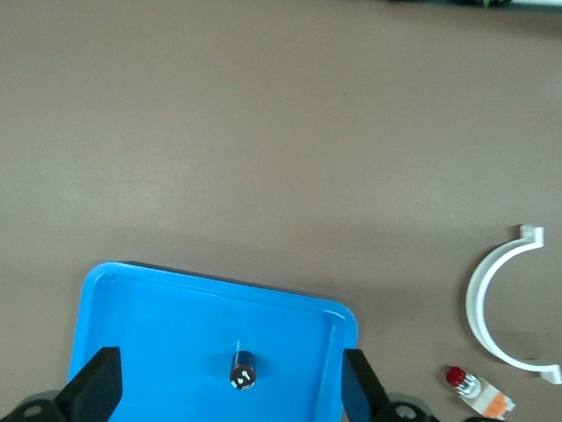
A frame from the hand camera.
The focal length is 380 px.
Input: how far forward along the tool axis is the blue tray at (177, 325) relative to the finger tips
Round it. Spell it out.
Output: Thirty centimetres
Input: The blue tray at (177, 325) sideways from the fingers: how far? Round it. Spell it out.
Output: Left: nine centimetres
